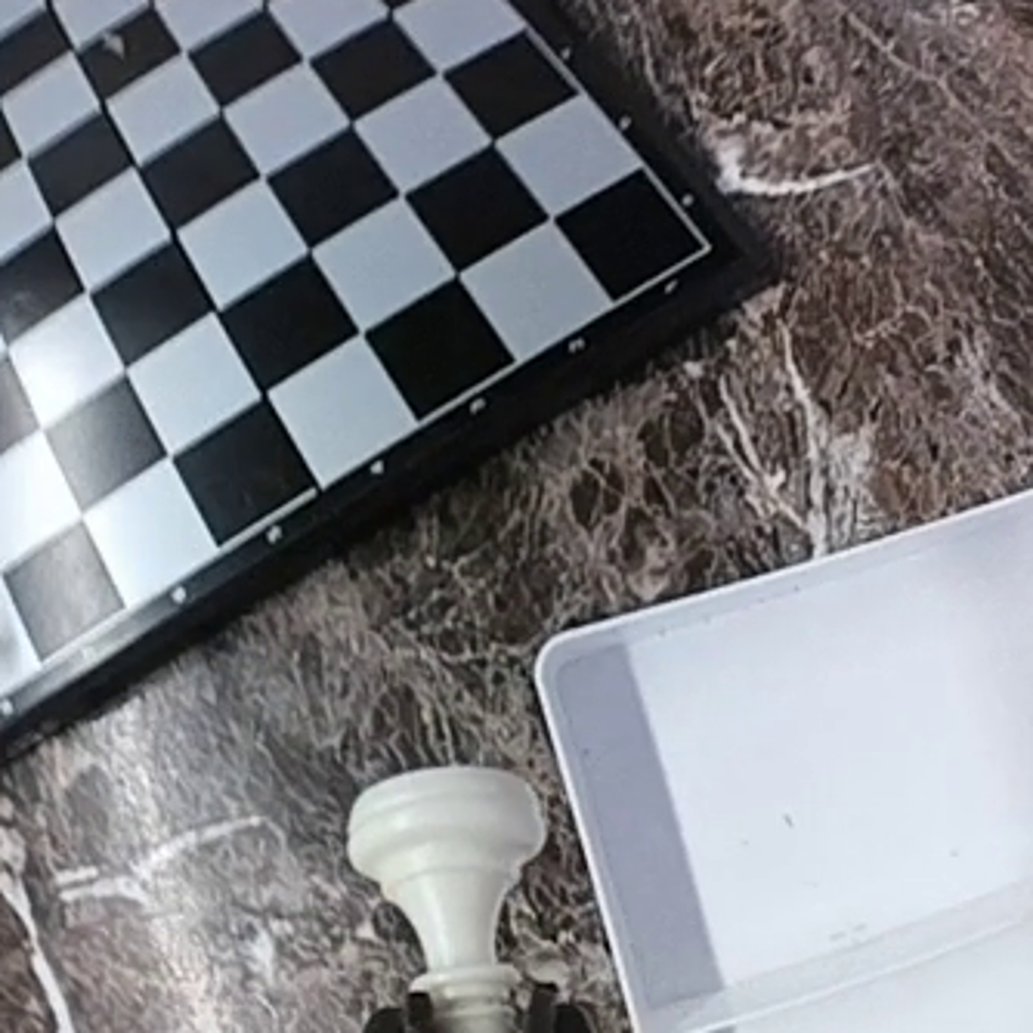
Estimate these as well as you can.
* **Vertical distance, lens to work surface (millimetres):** 286
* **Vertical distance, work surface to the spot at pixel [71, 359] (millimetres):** 16
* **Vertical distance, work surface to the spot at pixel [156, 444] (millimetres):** 16
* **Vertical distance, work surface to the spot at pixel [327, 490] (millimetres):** 16
